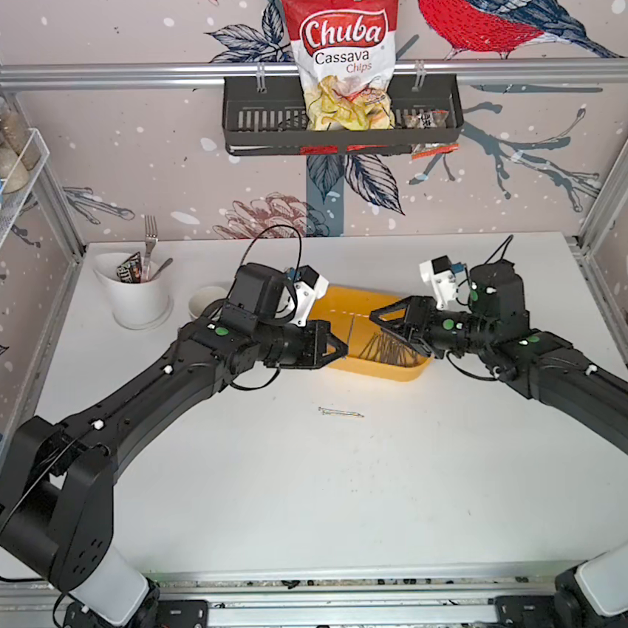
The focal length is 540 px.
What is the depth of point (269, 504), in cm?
87.8
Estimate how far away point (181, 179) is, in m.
1.15
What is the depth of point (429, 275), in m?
0.82
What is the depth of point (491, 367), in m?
0.68
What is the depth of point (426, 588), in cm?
81.0
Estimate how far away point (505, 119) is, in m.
1.06
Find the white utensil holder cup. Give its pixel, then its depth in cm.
(137, 303), 102.1 cm
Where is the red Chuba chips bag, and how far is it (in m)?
(349, 85), 0.869 m
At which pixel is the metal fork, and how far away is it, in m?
(148, 223), 1.073 m
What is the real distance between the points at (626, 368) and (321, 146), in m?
0.73
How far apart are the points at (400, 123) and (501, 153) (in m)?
0.32
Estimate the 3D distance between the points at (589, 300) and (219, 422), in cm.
81.2
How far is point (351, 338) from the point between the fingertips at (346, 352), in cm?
2.8
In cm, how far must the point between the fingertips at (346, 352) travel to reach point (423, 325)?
13.5
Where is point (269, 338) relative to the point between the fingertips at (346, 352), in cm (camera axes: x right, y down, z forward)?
-11.0, -3.1, -11.3
